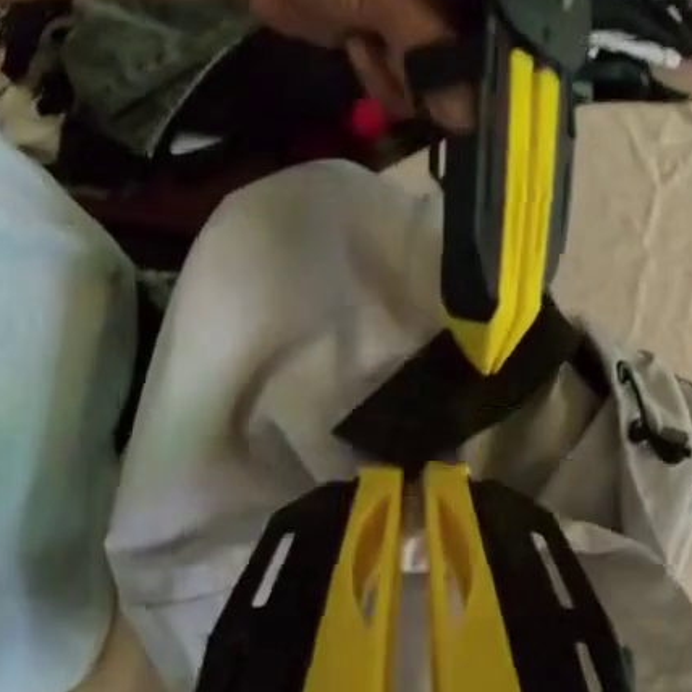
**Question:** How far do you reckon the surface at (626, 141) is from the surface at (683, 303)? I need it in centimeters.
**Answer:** 16.4 cm

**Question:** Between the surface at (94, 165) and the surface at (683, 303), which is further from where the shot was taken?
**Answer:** the surface at (94, 165)

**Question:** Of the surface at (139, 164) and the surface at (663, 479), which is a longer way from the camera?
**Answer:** the surface at (139, 164)

